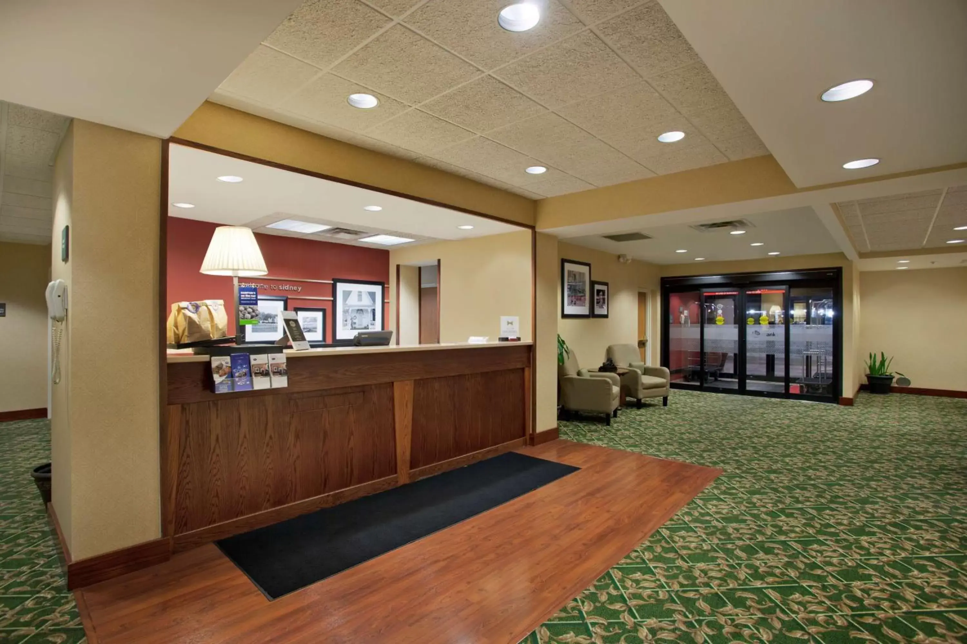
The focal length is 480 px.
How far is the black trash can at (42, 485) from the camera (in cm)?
328.3
